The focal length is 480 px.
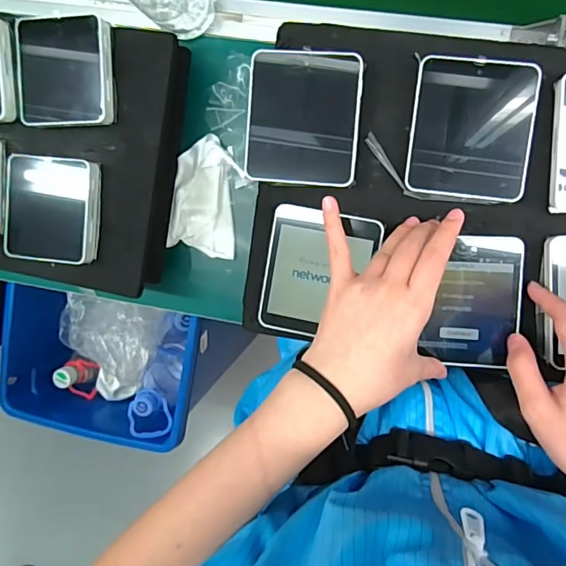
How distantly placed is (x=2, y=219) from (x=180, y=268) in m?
0.175

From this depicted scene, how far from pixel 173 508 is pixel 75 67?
388 mm

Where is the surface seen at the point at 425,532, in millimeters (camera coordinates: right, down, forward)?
(66, 113, 218)

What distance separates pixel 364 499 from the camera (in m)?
0.262

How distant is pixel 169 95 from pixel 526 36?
0.346m

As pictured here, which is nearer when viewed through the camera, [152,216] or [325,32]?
[325,32]

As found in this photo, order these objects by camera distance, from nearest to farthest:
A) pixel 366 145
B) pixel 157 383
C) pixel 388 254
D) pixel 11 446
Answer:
pixel 388 254, pixel 366 145, pixel 157 383, pixel 11 446

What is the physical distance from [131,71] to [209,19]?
0.107 meters

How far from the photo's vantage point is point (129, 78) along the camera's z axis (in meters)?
0.455

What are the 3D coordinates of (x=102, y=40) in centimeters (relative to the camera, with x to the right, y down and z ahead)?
(-16.3, -22.2, 44.3)

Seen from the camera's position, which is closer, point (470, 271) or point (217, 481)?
point (217, 481)

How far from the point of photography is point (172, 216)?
526mm

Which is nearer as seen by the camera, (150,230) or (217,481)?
(217,481)

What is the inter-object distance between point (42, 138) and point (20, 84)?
5.6cm

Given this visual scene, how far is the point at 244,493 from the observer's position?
10.93 inches

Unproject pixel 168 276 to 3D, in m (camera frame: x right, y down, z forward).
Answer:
(-0.123, -0.009, 0.543)

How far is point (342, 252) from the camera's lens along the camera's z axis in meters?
0.319

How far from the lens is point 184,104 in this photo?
51.8cm

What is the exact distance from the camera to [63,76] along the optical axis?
45.5cm

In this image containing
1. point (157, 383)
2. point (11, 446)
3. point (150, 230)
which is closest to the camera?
point (150, 230)

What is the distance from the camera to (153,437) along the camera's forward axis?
79.4 cm

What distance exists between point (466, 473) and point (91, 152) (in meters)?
0.426

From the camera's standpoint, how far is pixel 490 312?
13.36 inches
